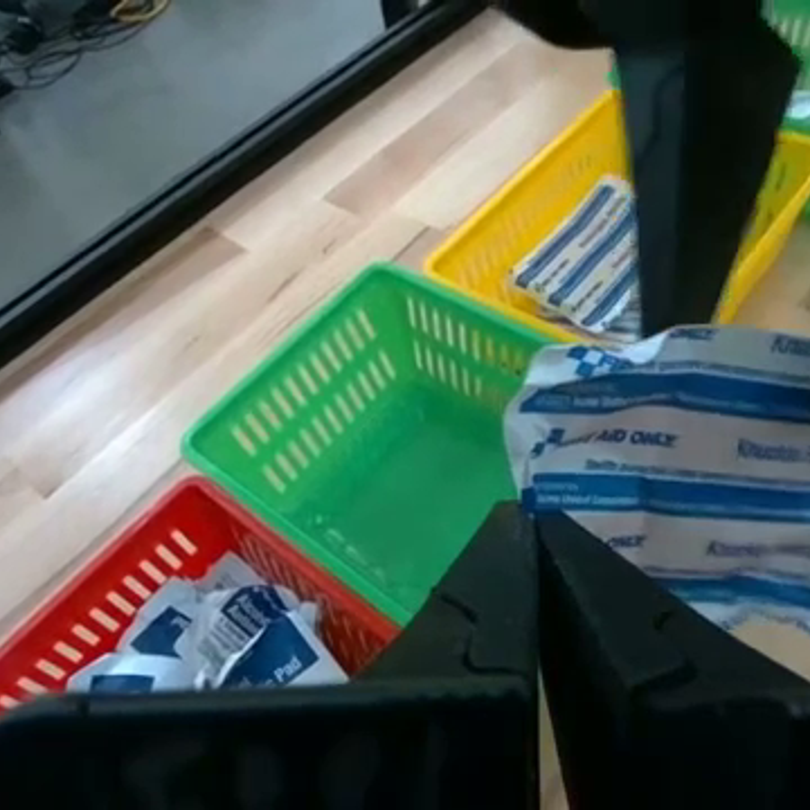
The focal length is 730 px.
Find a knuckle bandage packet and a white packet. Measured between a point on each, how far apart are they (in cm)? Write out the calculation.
Knuckle bandage packet: at (779, 516), depth ≈ 11.7 cm
White packet: at (124, 673), depth ≈ 21.6 cm
Offset across the image ≈ 16.5 cm
Depth offset = 21.6 - 11.7 = 9.9 cm
Total distance = √(offset across the image² + depth offset²) = √(16.5² + 9.9²) = 19.2 cm
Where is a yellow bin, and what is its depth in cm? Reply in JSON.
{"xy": [516, 221], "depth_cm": 32.9}
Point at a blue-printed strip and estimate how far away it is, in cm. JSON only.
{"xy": [689, 392], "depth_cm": 11.0}
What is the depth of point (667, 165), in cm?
12.4
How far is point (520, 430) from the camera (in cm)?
11.2
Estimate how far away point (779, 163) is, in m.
0.323
